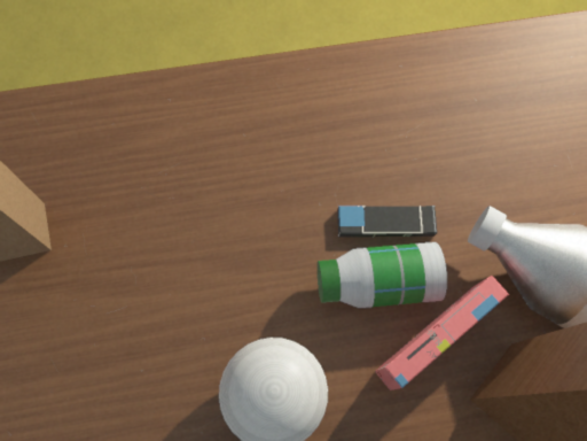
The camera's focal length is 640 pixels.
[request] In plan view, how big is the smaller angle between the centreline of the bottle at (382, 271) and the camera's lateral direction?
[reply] approx. 6°
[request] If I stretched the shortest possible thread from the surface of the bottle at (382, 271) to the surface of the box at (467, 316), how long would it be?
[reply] approx. 0.8 cm
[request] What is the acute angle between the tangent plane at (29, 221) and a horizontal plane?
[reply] approx. 90°
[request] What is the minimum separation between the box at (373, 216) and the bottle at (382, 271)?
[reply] approx. 1.3 cm
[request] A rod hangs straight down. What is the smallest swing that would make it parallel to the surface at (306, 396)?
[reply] approx. 55°
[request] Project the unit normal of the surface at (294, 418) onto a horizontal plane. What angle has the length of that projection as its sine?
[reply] approx. 35°
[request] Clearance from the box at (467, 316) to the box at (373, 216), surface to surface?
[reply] approx. 4.8 cm
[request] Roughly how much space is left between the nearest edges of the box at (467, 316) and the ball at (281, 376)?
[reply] approx. 4.0 cm
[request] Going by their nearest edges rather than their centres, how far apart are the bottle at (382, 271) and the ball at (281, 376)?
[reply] approx. 3.7 cm
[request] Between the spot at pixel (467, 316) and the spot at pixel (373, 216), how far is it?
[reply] approx. 10.3 cm
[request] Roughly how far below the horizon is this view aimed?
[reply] approx. 73°
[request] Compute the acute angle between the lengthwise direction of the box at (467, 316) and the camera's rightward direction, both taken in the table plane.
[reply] approx. 39°
